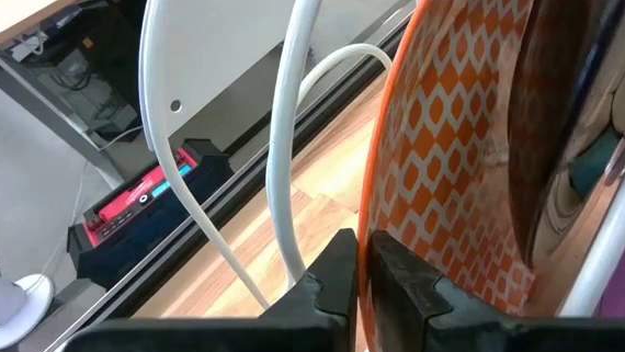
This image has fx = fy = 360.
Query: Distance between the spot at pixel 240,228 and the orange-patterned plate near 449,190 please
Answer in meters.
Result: about 0.232 metres
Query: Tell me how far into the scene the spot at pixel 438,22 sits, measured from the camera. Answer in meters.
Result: about 0.103 metres
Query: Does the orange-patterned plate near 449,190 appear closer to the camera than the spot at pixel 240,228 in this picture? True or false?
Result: true
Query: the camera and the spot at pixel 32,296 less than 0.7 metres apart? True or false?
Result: false
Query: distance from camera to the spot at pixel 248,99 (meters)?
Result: about 1.904 metres
